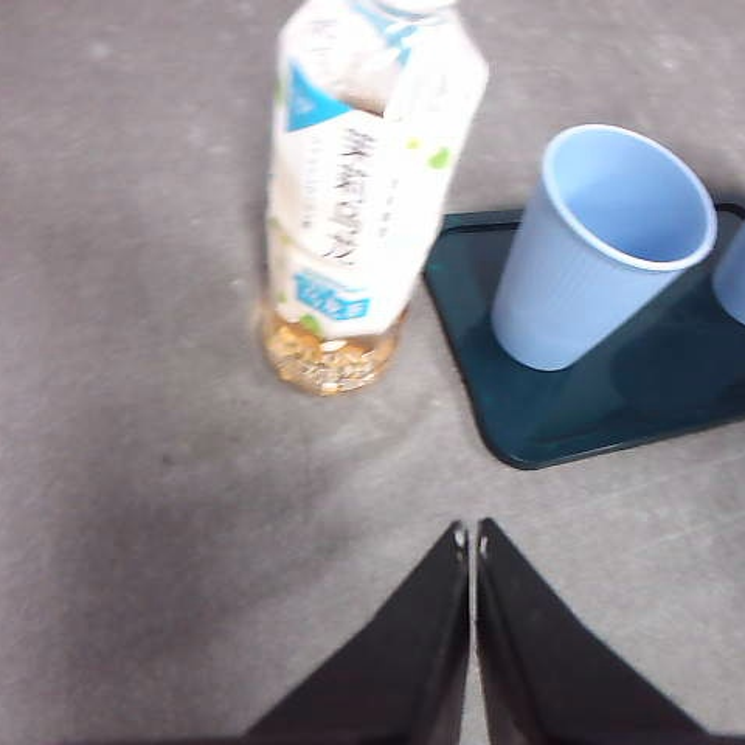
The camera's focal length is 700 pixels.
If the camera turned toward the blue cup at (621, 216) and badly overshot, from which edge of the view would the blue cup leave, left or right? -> Left.
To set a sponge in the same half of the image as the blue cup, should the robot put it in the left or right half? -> Right.
